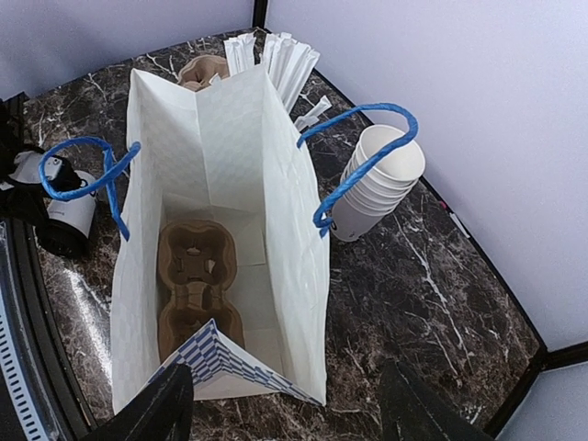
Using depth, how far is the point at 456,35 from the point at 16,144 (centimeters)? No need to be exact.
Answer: 68 cm.
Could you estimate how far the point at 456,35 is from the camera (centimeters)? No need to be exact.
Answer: 42 cm.
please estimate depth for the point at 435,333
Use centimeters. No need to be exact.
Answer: 45 cm.
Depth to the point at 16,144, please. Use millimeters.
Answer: 278 mm.
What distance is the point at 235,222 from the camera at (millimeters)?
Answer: 493 mm.
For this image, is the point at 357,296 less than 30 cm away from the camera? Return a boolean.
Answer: False
